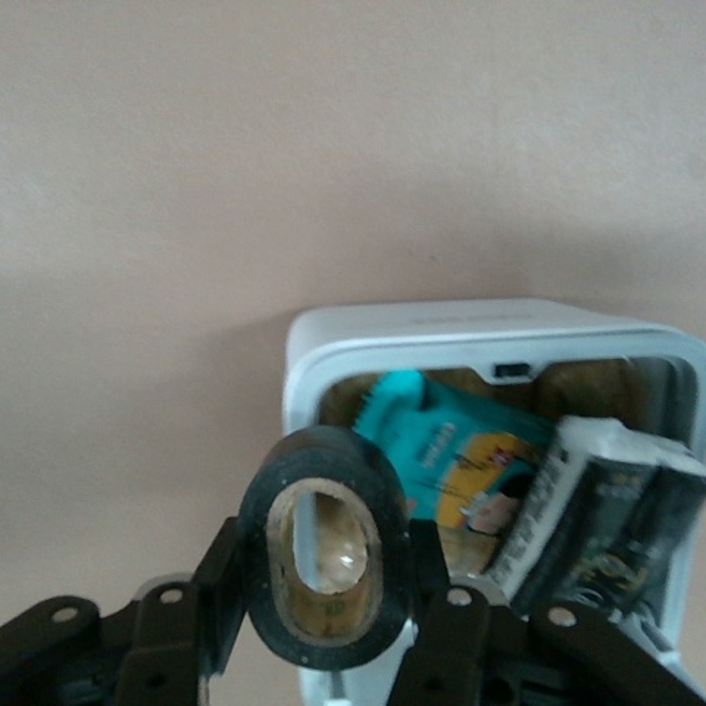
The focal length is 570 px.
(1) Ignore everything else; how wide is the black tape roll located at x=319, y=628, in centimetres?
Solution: 4.2
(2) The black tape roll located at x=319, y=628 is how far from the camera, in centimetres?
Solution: 14.6
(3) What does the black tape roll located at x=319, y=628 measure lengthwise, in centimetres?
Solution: 6.1
